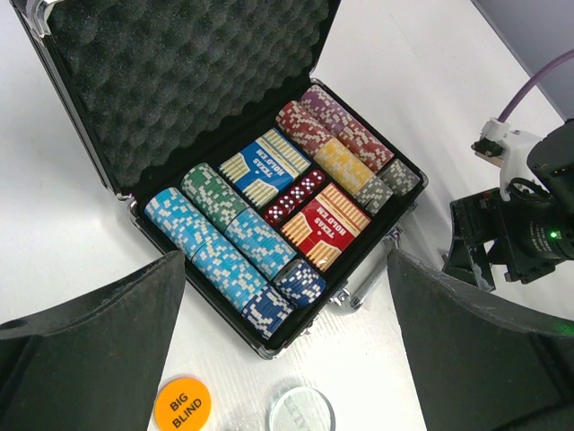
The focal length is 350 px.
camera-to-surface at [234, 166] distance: 39.0 cm
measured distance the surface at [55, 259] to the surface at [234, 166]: 19.9 cm
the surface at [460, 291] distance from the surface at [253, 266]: 27.3 cm
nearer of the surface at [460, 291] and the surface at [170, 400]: the surface at [460, 291]
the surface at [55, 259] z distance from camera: 33.5 cm
